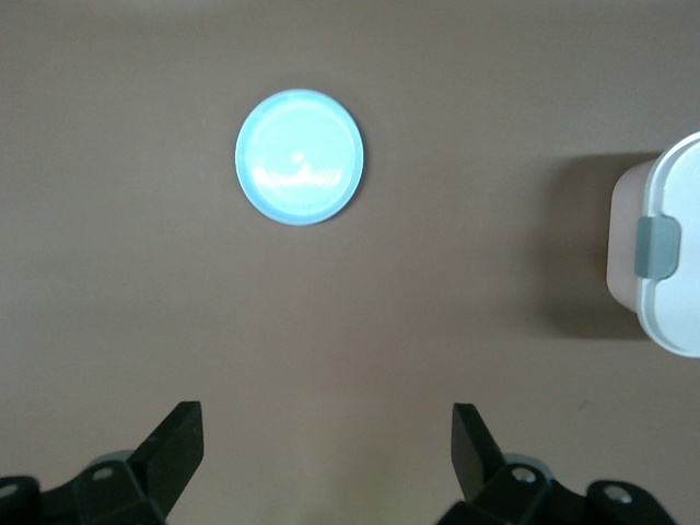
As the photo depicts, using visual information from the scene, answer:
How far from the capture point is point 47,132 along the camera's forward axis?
0.654 meters

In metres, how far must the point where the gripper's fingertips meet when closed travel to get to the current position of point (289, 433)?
0.565

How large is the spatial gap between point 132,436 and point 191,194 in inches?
16.78

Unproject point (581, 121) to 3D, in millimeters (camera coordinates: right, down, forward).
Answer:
(308, -197, 569)

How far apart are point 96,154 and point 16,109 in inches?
5.69

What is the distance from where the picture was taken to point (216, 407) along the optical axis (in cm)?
68.9

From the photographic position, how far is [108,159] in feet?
2.131

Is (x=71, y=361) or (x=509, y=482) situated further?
(x=71, y=361)

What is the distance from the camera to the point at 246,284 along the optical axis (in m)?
0.654

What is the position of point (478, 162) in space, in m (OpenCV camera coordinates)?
(0.175, -0.146, 0.591)

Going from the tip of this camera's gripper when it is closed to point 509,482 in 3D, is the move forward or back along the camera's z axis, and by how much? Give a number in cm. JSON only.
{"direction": "back", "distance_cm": 6.2}

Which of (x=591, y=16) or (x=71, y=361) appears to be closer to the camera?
(x=591, y=16)

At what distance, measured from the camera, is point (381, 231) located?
2.032 feet

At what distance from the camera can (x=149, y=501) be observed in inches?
3.48

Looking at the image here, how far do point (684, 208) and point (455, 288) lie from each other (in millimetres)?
283

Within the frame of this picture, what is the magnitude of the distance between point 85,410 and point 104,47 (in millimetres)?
586

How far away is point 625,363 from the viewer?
1.996 feet

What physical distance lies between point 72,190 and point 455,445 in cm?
72.7

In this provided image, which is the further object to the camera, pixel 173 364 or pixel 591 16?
pixel 173 364

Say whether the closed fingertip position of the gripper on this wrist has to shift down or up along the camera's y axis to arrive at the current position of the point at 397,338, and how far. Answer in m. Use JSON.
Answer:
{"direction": "down", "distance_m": 0.045}

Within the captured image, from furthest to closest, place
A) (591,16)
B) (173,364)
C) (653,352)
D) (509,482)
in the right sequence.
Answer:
(173,364) → (653,352) → (591,16) → (509,482)

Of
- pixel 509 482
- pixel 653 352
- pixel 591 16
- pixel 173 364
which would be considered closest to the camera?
pixel 509 482

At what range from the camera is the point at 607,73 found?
1.828ft

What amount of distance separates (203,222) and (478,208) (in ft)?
1.340

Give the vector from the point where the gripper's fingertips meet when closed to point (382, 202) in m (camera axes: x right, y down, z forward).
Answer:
(0.052, -0.155, 0.449)

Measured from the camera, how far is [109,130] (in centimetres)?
64.3

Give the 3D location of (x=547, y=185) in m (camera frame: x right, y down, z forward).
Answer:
(0.269, -0.113, 0.585)
